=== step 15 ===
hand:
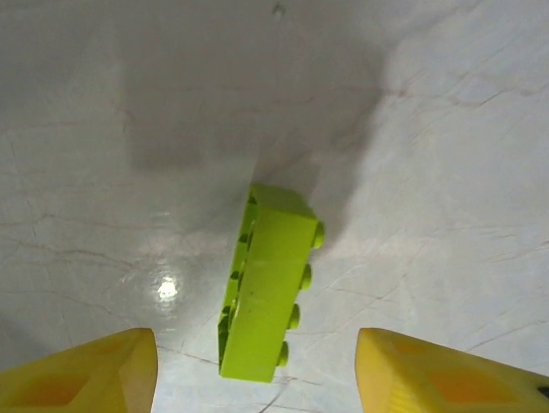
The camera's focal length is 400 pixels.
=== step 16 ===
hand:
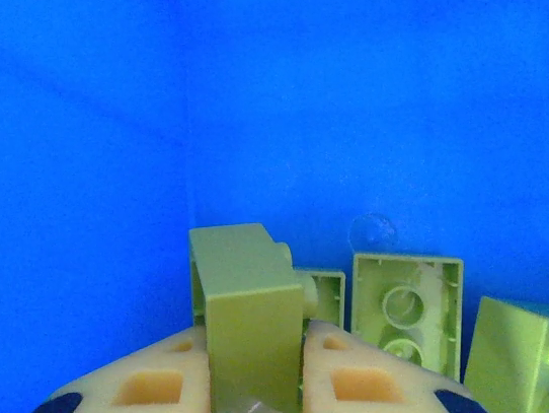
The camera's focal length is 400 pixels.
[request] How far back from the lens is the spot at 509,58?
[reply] 133 mm.
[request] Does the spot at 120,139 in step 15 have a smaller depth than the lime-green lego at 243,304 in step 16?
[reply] No.
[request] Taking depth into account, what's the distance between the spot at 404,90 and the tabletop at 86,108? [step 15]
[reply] 114 mm.
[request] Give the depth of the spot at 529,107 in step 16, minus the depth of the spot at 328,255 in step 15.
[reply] -33 mm.
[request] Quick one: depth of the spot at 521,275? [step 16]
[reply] 130 mm.
